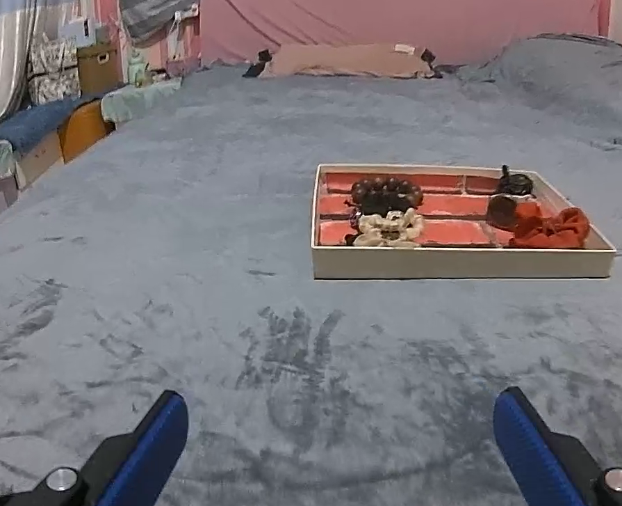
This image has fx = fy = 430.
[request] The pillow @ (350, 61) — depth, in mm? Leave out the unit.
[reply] 1657
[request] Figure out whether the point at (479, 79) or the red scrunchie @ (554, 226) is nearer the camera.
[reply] red scrunchie @ (554, 226)
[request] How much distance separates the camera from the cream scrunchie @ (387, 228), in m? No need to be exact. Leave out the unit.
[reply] 0.43
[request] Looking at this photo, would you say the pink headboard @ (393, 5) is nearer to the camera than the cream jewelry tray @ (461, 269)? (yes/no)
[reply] No.
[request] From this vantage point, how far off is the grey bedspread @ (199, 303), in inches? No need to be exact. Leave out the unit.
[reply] 15
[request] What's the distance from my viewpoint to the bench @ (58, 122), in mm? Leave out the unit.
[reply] 1638
